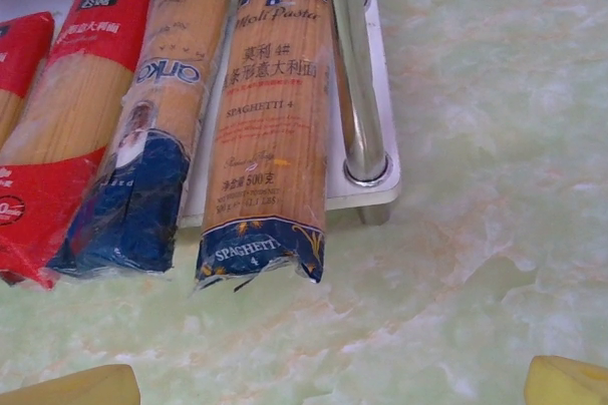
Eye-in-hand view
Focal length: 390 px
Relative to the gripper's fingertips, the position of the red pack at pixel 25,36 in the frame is higher.
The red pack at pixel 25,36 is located 17 inches from the end effector's fingertips.
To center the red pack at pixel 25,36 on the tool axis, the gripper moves 11 inches left and 3 inches up.
